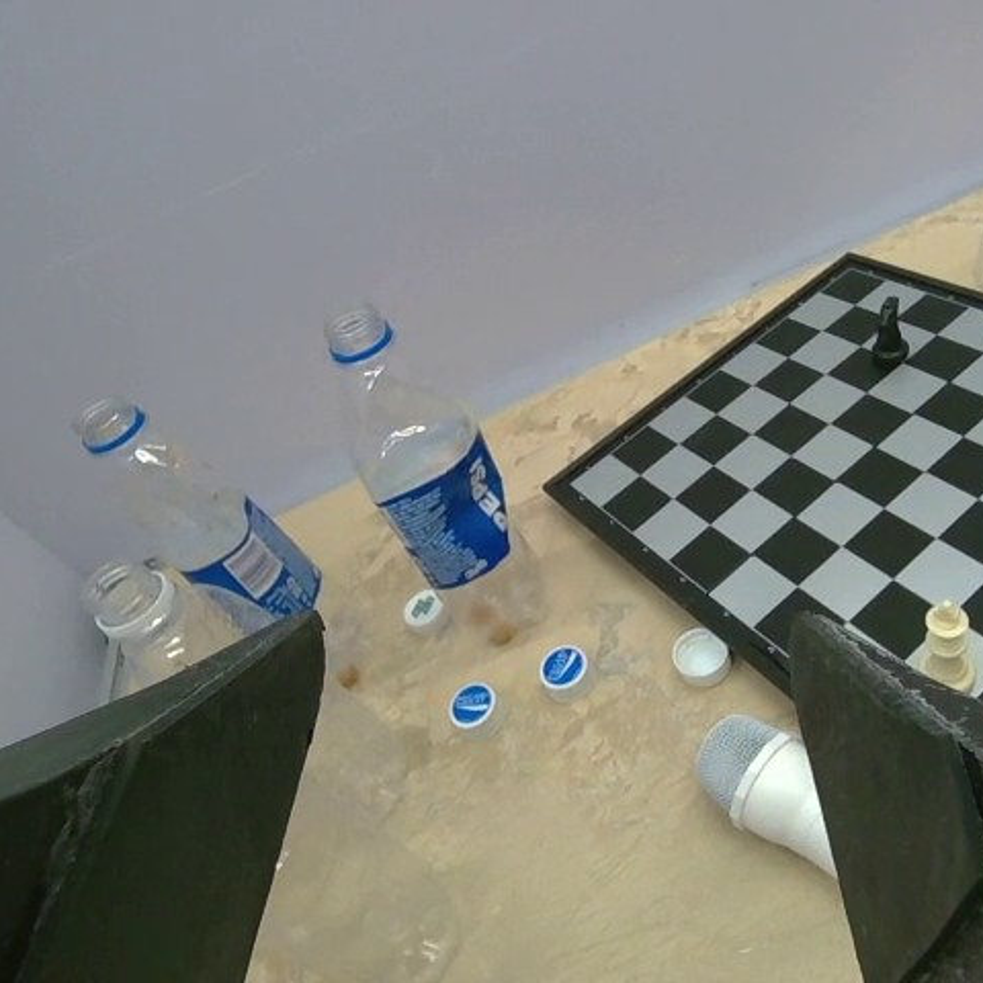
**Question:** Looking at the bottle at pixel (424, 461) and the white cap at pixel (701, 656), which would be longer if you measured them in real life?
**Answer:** bottle

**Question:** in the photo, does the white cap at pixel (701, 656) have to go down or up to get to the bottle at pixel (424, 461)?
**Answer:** up

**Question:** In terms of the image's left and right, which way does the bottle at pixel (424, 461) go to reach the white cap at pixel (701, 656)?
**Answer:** right

